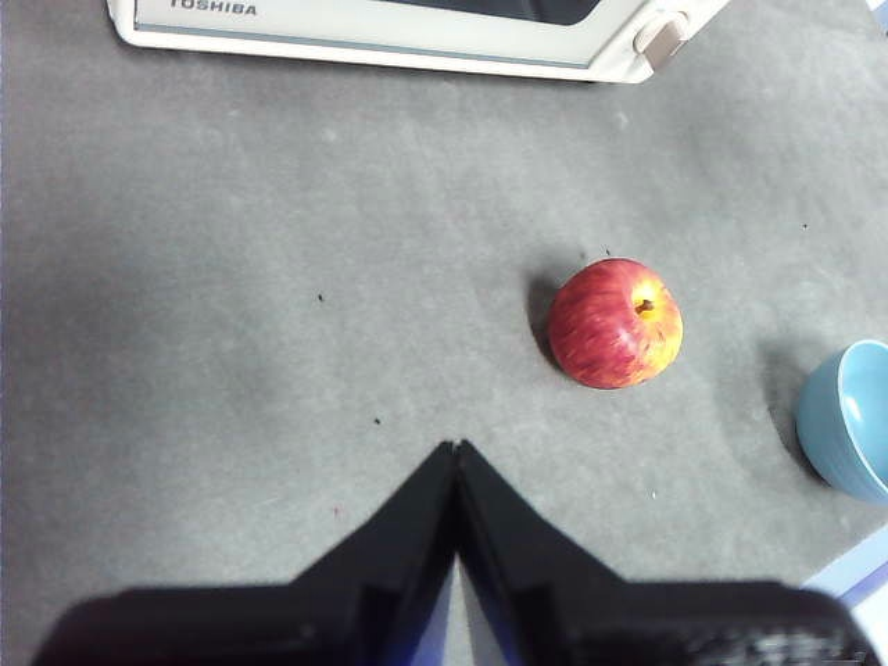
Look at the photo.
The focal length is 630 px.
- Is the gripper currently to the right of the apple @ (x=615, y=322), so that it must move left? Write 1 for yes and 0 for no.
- 0
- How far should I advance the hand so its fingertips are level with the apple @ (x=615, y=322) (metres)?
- ~0.228 metres
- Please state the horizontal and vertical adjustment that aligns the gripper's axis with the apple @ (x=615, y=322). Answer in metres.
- right 0.089 metres and down 0.047 metres
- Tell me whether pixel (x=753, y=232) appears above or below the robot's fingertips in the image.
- above
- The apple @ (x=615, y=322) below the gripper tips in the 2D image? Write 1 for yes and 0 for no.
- 0
